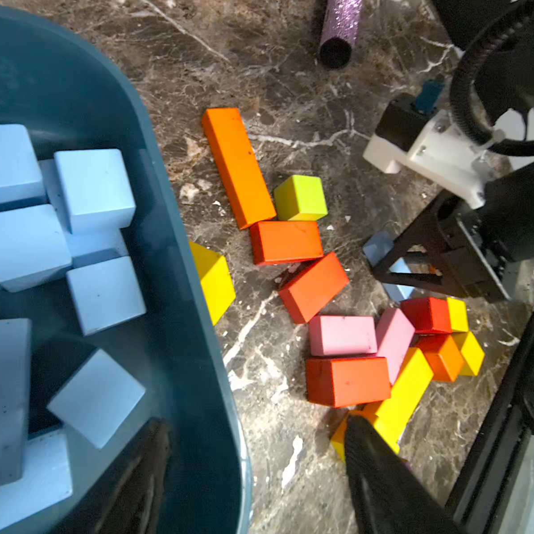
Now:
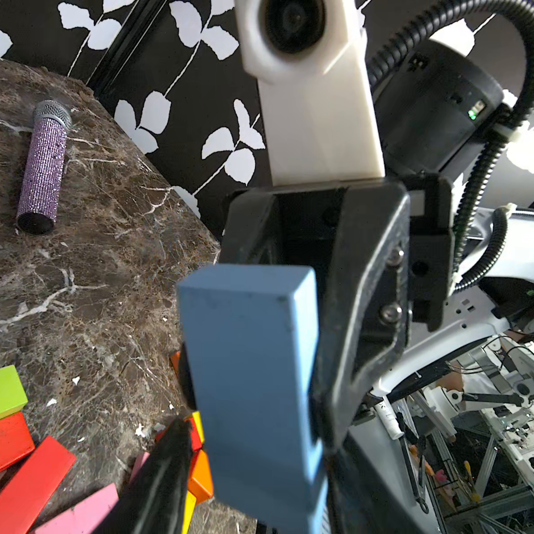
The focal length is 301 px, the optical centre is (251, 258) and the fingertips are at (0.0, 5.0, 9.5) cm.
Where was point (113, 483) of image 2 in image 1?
[367, 317]
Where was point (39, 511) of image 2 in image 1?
[323, 304]
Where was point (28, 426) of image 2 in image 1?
[319, 236]
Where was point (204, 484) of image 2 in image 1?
[449, 364]
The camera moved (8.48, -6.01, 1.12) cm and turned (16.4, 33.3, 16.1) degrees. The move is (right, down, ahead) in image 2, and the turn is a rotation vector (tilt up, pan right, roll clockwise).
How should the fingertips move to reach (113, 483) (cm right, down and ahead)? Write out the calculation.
In image 1: (367, 317)
Lens distortion: small
With the camera's turn undone = (367, 317) rotated by (-16.4, -33.3, -16.1) degrees = (214, 397)
Shift in x = 214 - 113 = 101 px
Pixels from centre = 214 - 251 = -37 px
Depth = (focal length × move right - pixels from centre × move ahead) / shift = (301 × 8.48 - (-37) × 1.12) / 101 = (2552.48 - (-41.44)) / 101 = 2593.92 / 101 = 25.7 cm
Right of the camera ≈ -11.8 cm
Down from the camera ≈ 18.1 cm
From the fingertips = (right, down, depth) - fingertips = (-11.8, 18.1, 25.7) - (0.0, 5.0, 9.5) = (-11.8, 13.1, 16.2) cm
Between the fingers? no
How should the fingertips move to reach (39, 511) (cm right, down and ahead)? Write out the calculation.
In image 1: (323, 304)
Lens distortion: small
With the camera's turn undone = (323, 304) rotated by (-16.4, -33.3, -16.1) degrees = (167, 404)
Shift in x = 167 - 39 = 128 px
Pixels from centre = 167 - 251 = -84 px
Depth = (focal length × move right - pixels from centre × move ahead) / shift = (301 × 8.48 - (-84) × 1.12) / 128 = (2552.48 - (-94.08)) / 128 = 2646.56 / 128 = 20.7 cm
Right of the camera ≈ -14.6 cm
Down from the camera ≈ 16.4 cm
From the fingertips = (right, down, depth) - fingertips = (-14.6, 16.4, 20.7) - (0.0, 5.0, 9.5) = (-14.6, 11.4, 11.2) cm
Between the fingers? no
